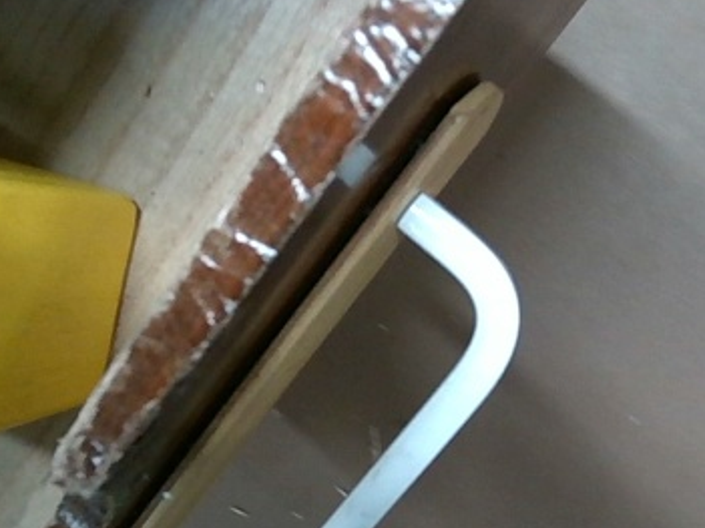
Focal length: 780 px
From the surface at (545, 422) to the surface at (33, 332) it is 185 millimeters.
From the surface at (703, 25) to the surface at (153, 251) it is 197 millimeters.
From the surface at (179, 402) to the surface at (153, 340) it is 11 millimeters.
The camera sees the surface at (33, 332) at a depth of 162 millimeters.
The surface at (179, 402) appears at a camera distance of 118 millimeters.
